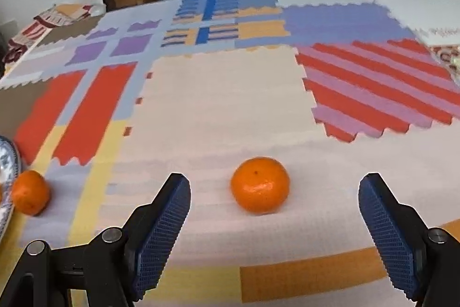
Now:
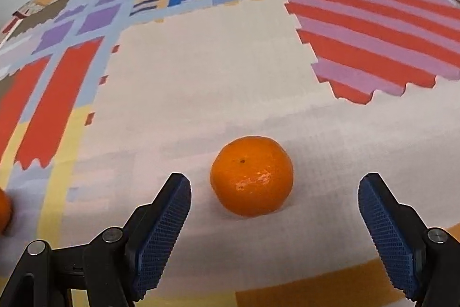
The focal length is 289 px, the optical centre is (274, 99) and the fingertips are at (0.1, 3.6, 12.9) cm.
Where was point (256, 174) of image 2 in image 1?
[264, 182]
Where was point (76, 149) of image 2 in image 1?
[115, 153]
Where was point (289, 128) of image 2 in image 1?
[289, 155]
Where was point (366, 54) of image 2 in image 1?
[356, 103]
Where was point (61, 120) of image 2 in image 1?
[99, 128]
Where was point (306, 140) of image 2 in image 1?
[300, 165]
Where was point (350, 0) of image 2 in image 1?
[350, 55]
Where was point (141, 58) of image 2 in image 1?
[172, 87]
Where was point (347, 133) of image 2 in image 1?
[332, 163]
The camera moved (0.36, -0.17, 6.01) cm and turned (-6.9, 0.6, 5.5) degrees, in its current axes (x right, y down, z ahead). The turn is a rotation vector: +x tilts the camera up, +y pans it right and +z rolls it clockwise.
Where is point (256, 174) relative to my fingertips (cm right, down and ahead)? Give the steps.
In image 1: (264, 182)
Lens distortion: too large to triangulate
Depth ~ 12.2 cm
Right of the camera = (x - centre x) * depth / focal length = (256 - 274) * 12.2 / 289 = -0.8 cm
Down from the camera = (y - centre y) * depth / focal length = (174 - 99) * 12.2 / 289 = 3.2 cm
Offset = (right, down, depth) - fingertips = (-0.8, 3.2, 12.2) - (0.1, 3.6, 12.9) = (-0.9, -0.4, -0.7) cm
Between the fingers? yes
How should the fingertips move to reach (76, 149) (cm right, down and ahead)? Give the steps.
In image 1: (115, 153)
Lens distortion: too large to triangulate
Depth ~ 17.9 cm
Right of the camera ~ -15.0 cm
Down from the camera ~ 3.8 cm
Offset = (right, down, depth) - fingertips = (-15.0, 3.8, 17.9) - (0.1, 3.6, 12.9) = (-15.1, 0.2, 5.0) cm
Between the fingers? no
